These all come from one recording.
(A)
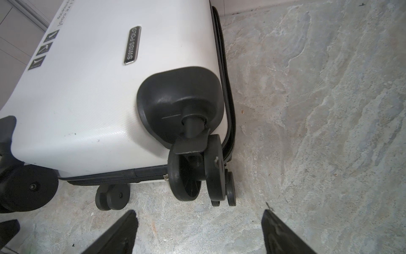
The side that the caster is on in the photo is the left.
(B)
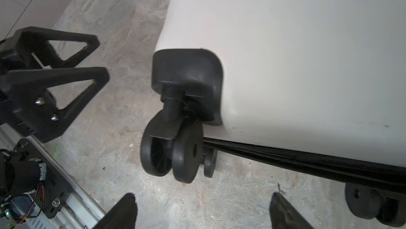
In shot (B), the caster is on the right.
